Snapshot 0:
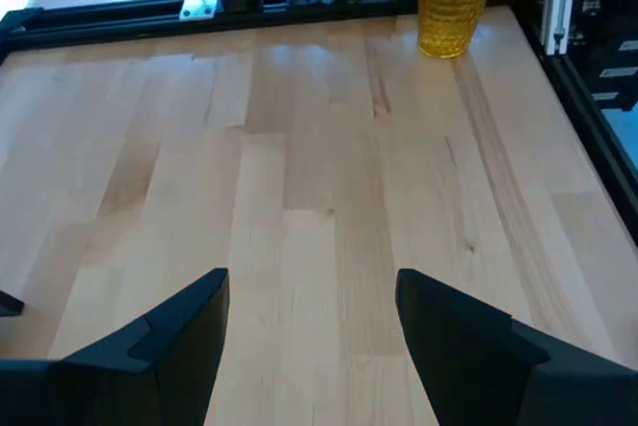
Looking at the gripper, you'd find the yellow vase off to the right in this shot.
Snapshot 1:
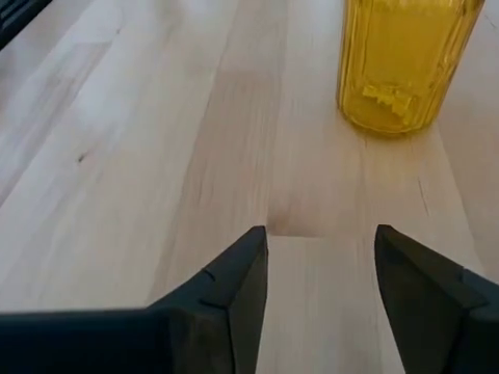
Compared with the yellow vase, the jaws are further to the left in the image.
